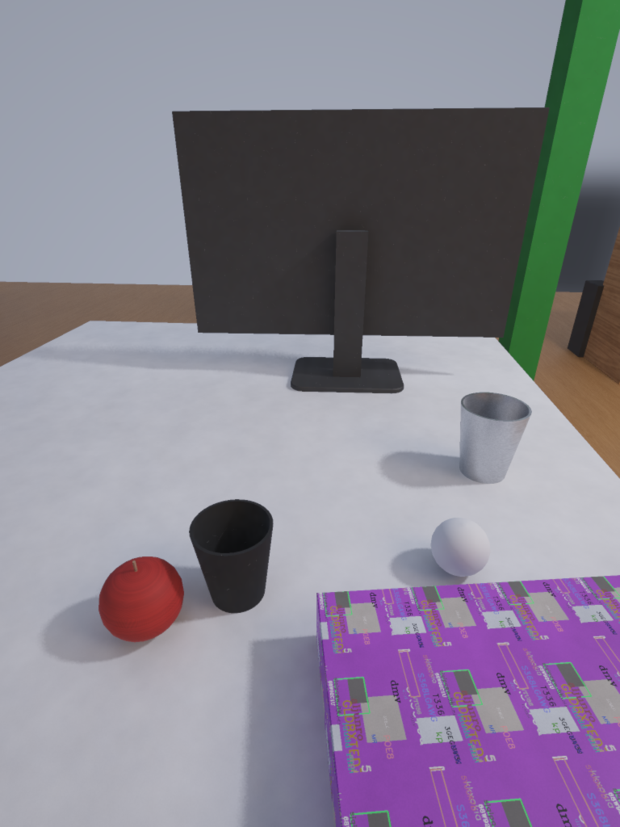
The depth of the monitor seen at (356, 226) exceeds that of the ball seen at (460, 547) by 14.5 inches.
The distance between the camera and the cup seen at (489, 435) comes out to 21.8 inches.
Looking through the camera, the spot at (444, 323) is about 34.0 inches away.
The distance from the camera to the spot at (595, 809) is 9.5 inches.
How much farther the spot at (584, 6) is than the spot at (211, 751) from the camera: 34.4 inches.
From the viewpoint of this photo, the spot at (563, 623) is 13.5 inches away.
